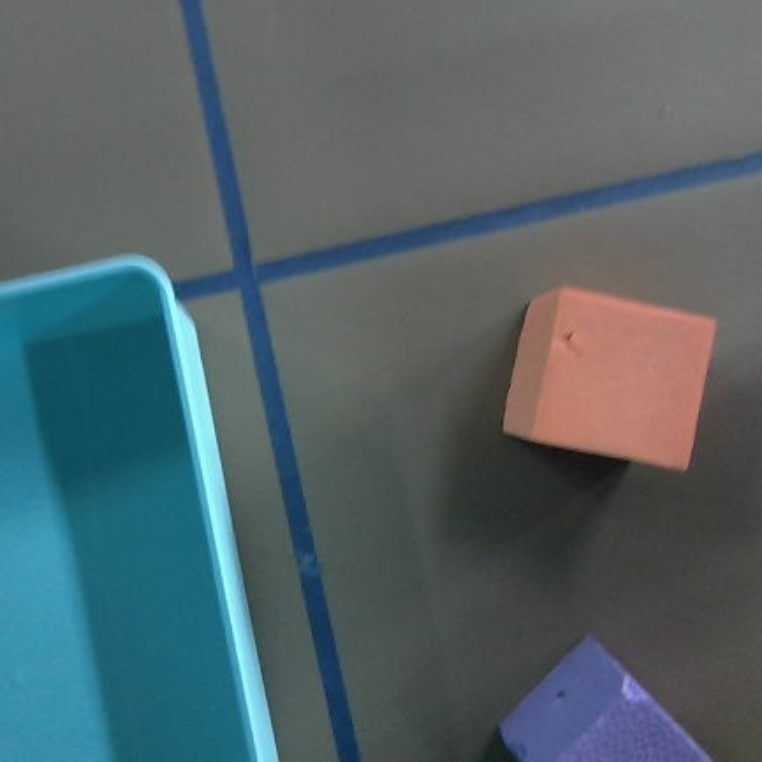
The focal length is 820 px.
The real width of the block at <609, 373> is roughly 7.7 cm.
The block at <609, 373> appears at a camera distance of 32.8 cm.
